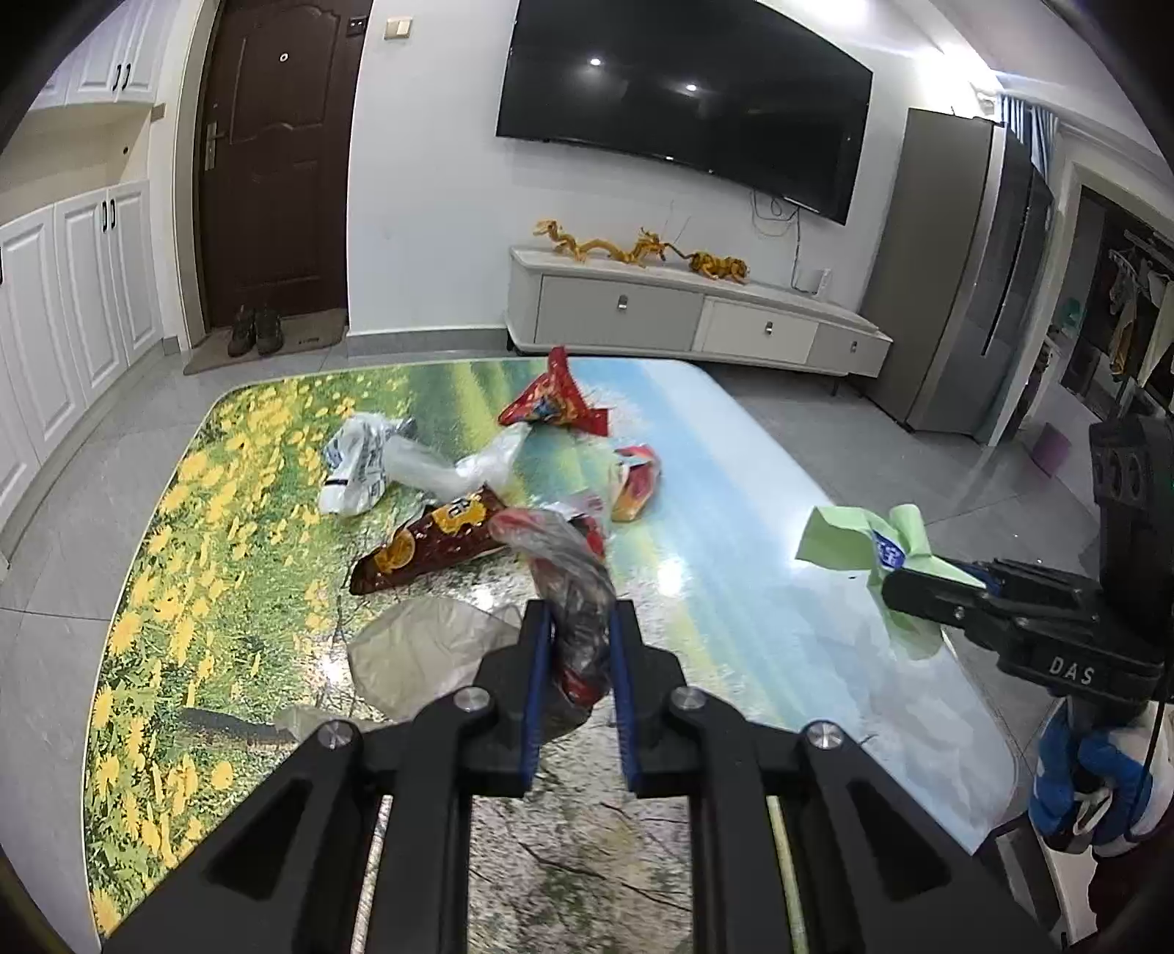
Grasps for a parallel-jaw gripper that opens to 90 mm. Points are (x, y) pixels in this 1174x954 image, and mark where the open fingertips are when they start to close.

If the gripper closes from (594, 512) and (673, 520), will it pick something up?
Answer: No

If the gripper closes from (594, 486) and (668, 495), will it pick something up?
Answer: Yes

